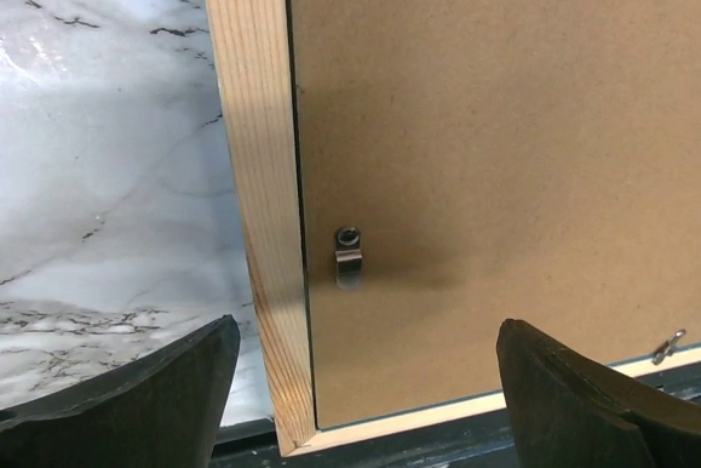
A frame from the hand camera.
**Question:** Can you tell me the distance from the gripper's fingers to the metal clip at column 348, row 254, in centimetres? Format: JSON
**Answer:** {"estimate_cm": 2.5}

